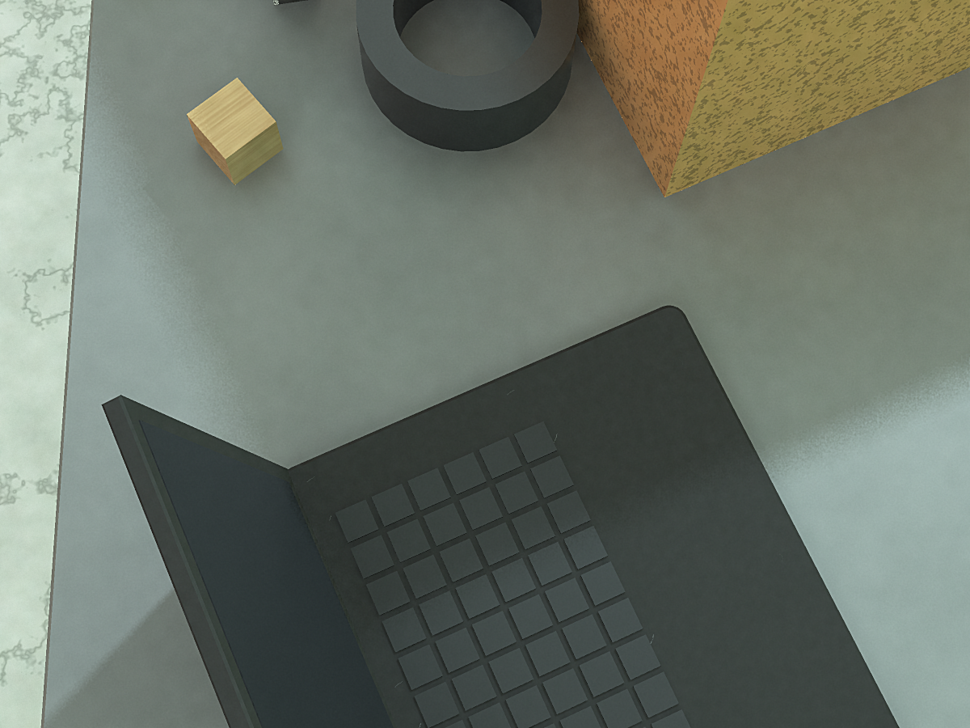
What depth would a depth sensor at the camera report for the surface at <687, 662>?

Close to 709 millimeters.

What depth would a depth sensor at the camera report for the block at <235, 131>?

Close to 763 millimeters.

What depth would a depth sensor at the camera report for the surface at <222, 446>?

Close to 642 millimeters.

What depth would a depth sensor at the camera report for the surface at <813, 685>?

Close to 706 millimeters.

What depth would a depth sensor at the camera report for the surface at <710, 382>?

Close to 749 millimeters.

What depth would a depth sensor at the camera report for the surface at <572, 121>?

Close to 803 millimeters.

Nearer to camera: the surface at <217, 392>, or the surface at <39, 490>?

The surface at <217, 392>, it seems.

